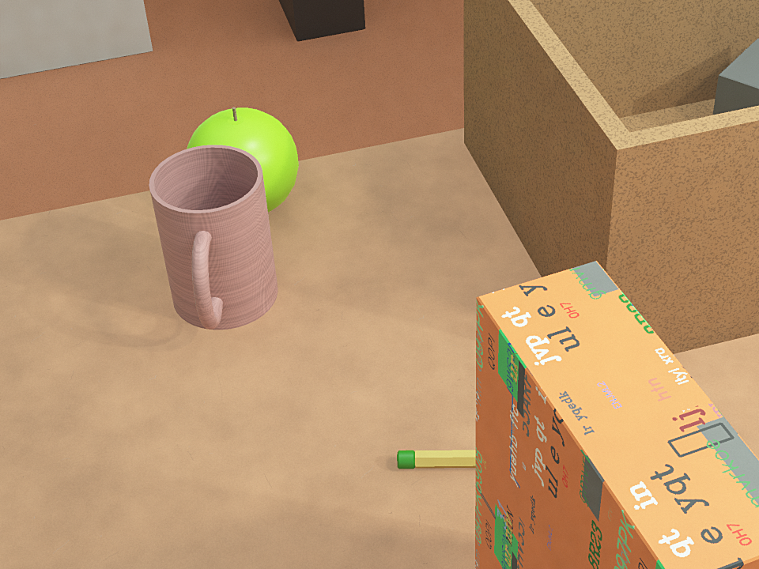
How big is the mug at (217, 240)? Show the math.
True size ≈ 12.0 cm
Endpoints: (199, 146), (235, 327)
Size in pixels = sqrt((235 - 199)^2 + (327 - 146)^2) = 185 px
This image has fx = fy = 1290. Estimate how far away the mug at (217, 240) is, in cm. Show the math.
Depth = focal length * true size / size in pixels = 1290 * 12.0 / 185 = 83.7 cm
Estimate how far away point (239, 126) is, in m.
0.90
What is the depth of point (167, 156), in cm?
251.0
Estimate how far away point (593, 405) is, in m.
0.50
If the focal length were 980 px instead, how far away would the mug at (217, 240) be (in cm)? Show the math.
Depth = focal length * true size / size in pixels = 980 * 12.0 / 185 = 63.6 cm
